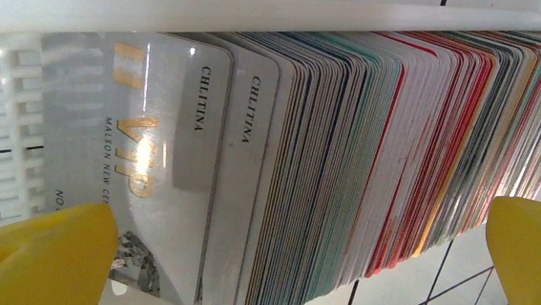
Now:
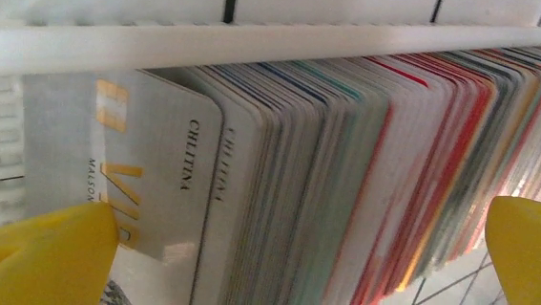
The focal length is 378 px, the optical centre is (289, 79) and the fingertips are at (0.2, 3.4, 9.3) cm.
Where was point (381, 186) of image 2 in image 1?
[396, 146]
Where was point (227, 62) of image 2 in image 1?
[252, 30]
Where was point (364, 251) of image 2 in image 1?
[382, 210]
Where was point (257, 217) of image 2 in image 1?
[287, 159]
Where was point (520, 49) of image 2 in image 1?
[521, 33]
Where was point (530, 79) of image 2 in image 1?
[530, 55]
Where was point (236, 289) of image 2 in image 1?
[269, 228]
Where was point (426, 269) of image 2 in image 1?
[439, 236]
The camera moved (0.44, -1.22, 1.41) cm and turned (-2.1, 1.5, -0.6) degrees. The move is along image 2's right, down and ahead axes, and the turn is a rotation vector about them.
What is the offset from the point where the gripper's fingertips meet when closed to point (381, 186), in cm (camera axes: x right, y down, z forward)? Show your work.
In image 1: (396, 146)
Lens distortion: small
Corrected for the turn = (396, 146) rotated by (2.1, -1.5, 0.6) degrees = (384, 132)
Shift in y = 132 − 186 = -54 px
Pixels from centre = 132 − 79 = 53 px
Depth = (focal length × move down − pixels from centre × move ahead) ÷ shift = (378 × (-1.22) − 53 × 1.41) ÷ (-54) = (-461.16 − 74.73) ÷ (-54) = -535.89 ÷ (-54) = 9.9 cm
Right of the camera = (x − centre x) × depth ÷ focal length = (381 − 289) × 9.9 ÷ 378 = 2.4 cm
Down from the camera = (y − centre y) × depth ÷ focal length = (186 − 79) × 9.9 ÷ 378 = 2.8 cm
From the fingertips = (right, down, depth) − fingertips = (2.4, 2.8, 9.9) − (0.2, 3.4, 9.3) = (2.2, -0.6, 0.6) cm
Would closing now pinch that exact spot? maybe
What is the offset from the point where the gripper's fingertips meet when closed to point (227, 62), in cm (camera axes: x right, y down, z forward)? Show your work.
In image 1: (252, 30)
Lens distortion: small
Corrected for the turn = (252, 30) rotated by (2.1, -1.5, 0.6) degrees = (242, 15)
Shift in y = 15 − 62 = -47 px
Pixels from centre = 15 − 79 = -64 px
Depth = (focal length × move down − pixels from centre × move ahead) ÷ shift = (378 × (-1.22) − (-64) × 1.41) ÷ (-47) = (-461.16 − (-90.24)) ÷ (-47) = -370.92 ÷ (-47) = 7.9 cm
Right of the camera = (x − centre x) × depth ÷ focal length = (227 − 289) × 7.9 ÷ 378 = -1.3 cm
Down from the camera = (y − centre y) × depth ÷ focal length = (62 − 79) × 7.9 ÷ 378 = -0.4 cm
From the fingertips = (right, down, depth) − fingertips = (-1.3, -0.4, 7.9) − (0.2, 3.4, 9.3) = (-1.5, -3.8, -1.4) cm
Would closing now pinch that exact spot? no
